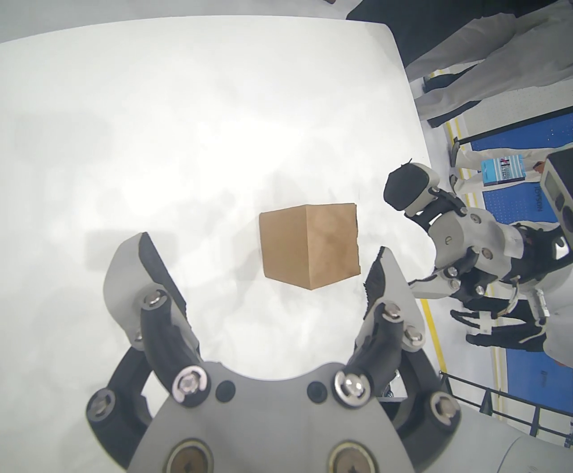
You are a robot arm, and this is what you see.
Q1. Distance of the carton near (310, 247) from the lens?
A1. 20.0 cm

Q2. Estimate the camera's range to the surface at (375, 363).
A2. 6.5 cm

Q3. depth from camera for the surface at (241, 301)
A3. 24.4 cm

Q4. How far is the surface at (80, 268) from me, looking through this camera?
A4. 16.3 cm

Q5. closer one? the surface at (151, 311) / the surface at (472, 144)
A5. the surface at (151, 311)

Q6. Distance, the carton near (310, 247) to the surface at (178, 316)?
A6. 14.1 cm

Q7. What's the straight distance from the surface at (80, 268) over to the surface at (472, 144)?
A7. 345.9 cm

Q8. How far back from the lens is the surface at (390, 374)?
A8. 6.6 cm

